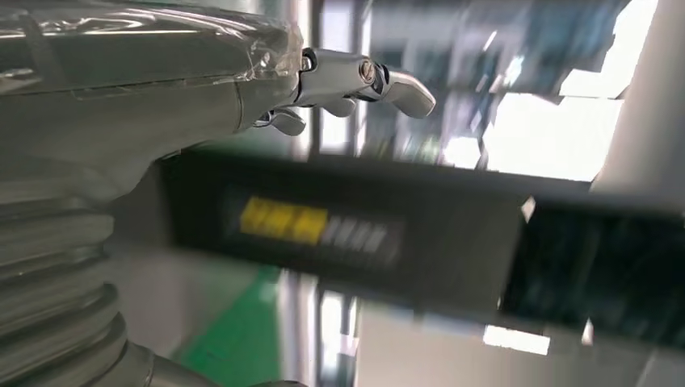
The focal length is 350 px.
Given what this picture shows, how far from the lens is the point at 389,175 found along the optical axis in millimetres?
308

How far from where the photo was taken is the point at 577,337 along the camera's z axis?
0.994ft
